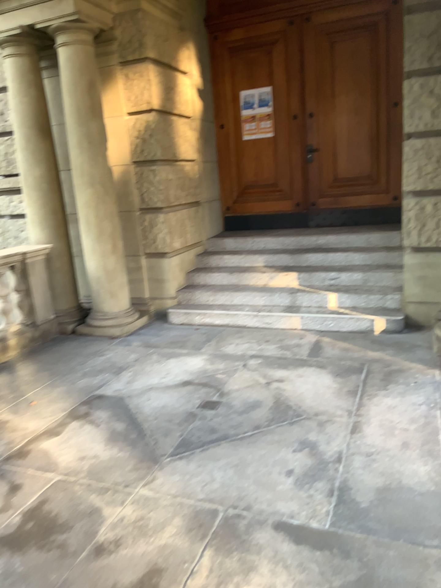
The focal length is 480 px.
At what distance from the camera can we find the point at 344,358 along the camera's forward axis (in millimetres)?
4051

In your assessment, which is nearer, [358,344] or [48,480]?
[48,480]

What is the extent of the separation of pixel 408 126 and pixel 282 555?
363 centimetres

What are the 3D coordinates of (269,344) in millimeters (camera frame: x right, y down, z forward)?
(457, 529, 4500)

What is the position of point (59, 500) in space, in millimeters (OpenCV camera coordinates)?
(-818, 1092, 2482)

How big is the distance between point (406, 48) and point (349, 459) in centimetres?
353

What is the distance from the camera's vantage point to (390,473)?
8.18 feet

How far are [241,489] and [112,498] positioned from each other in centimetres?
66

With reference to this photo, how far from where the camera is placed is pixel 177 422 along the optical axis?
10.5 feet

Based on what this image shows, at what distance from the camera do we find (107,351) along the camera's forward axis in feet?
15.2

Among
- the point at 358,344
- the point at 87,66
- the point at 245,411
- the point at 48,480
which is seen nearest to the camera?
the point at 48,480

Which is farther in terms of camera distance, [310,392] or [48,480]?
[310,392]

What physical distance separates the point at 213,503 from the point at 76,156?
3726 millimetres

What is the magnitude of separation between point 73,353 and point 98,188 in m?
1.70

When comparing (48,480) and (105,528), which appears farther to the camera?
(48,480)

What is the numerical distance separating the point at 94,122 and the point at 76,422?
3063 millimetres

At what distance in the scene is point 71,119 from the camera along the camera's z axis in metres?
4.77

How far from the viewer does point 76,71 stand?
4.70 m

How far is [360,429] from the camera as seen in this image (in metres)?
2.94

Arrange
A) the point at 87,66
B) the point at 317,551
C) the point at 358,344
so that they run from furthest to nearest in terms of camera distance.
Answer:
the point at 87,66 → the point at 358,344 → the point at 317,551

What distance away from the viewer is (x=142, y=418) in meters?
3.30

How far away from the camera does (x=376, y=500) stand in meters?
2.30

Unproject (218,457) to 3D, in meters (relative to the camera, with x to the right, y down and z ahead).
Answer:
(-0.01, 0.97, 2.76)
